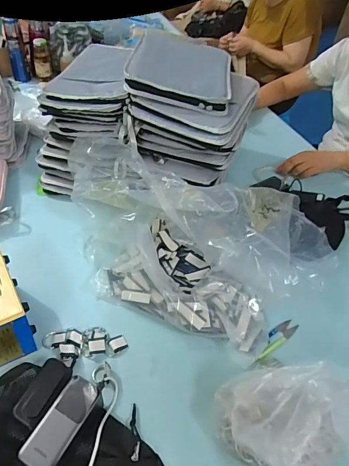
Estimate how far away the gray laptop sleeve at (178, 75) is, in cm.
80.6
